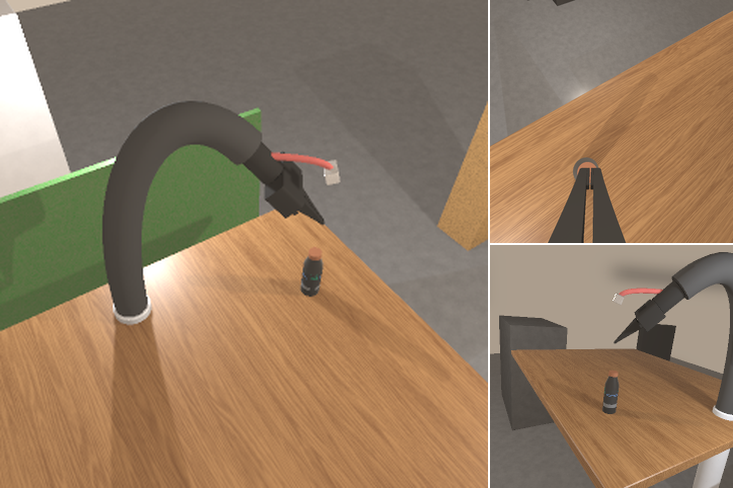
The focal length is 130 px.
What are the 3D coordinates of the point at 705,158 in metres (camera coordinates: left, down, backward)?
(-0.259, 0.105, -0.408)

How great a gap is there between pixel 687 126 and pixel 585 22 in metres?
1.856

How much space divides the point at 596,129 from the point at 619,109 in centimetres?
9.2

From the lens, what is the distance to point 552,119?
33.9cm

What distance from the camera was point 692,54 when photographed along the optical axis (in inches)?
20.83

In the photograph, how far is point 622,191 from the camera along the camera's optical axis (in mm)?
328

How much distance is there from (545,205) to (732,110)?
617mm

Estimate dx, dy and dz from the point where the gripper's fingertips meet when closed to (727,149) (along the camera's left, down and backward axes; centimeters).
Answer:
(-35.4, 4.3, -32.6)

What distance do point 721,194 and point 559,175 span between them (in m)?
0.424

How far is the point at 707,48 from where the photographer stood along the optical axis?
557 mm

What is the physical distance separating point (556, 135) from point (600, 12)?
2.063m

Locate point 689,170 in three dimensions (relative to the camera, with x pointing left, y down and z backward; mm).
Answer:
(-205, 132, -386)

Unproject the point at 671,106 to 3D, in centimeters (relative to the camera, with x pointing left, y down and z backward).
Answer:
(-18.0, -4.7, -43.7)

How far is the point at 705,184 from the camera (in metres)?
0.384

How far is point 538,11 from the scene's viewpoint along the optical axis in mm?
1547

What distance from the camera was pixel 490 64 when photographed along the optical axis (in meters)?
1.212

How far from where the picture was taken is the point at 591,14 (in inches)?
67.76

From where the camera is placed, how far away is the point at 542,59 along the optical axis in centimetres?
136.5

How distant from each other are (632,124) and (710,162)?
24.0cm
